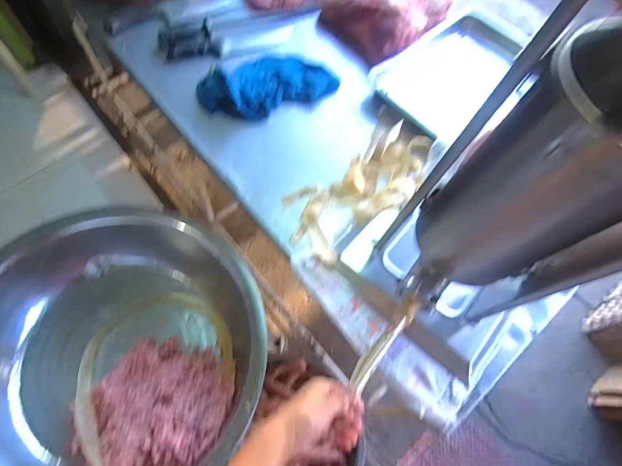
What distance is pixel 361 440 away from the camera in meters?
1.044

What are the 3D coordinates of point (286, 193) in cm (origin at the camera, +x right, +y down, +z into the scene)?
(-5.0, -7.9, 71.5)

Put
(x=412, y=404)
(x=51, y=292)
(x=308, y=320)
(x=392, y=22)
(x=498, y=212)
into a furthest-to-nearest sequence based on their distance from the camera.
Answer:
(x=308, y=320)
(x=392, y=22)
(x=51, y=292)
(x=412, y=404)
(x=498, y=212)

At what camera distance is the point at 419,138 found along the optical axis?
0.744 metres

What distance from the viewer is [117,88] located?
4.626 feet

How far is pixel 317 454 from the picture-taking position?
1.023 metres

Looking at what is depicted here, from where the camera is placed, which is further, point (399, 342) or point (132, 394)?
point (132, 394)

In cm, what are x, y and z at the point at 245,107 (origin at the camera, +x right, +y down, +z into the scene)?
(-14.3, -27.3, 76.8)

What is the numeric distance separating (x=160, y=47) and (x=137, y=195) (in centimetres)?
76.9

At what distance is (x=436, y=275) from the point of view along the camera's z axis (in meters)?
0.556

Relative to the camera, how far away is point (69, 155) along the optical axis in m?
1.355

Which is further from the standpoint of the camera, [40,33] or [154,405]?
[40,33]

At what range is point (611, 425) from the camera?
4.146 feet

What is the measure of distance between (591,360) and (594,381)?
7.8 cm

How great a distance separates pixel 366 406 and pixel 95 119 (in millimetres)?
1596

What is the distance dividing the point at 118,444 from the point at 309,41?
0.968 metres

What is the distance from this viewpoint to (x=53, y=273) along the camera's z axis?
75.5 cm

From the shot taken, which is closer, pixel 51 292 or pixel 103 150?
pixel 51 292

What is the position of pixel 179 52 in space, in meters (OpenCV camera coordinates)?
(-0.321, -0.439, 0.842)

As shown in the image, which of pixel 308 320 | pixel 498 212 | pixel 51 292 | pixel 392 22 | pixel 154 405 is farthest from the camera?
pixel 308 320

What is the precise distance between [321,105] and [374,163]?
8.28 inches

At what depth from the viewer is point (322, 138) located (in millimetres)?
792

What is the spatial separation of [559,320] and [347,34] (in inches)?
49.04
